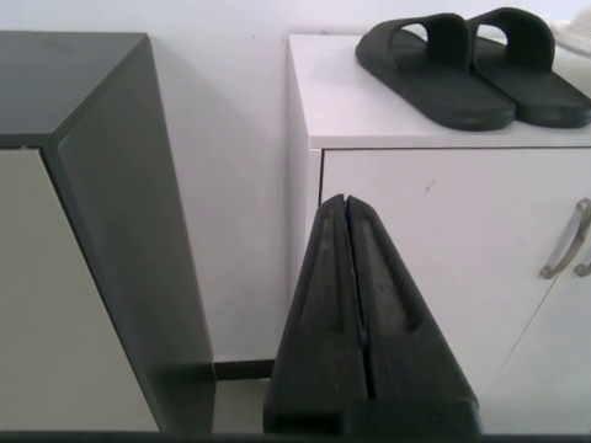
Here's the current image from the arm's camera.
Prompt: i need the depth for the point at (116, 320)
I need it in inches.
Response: 15.9 inches

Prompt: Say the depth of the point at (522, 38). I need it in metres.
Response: 0.432 metres

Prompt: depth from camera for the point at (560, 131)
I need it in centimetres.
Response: 35.5 centimetres

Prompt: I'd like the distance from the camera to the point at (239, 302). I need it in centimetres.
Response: 88.7 centimetres

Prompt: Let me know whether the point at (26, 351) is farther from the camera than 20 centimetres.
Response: yes

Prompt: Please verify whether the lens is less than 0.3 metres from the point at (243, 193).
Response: no

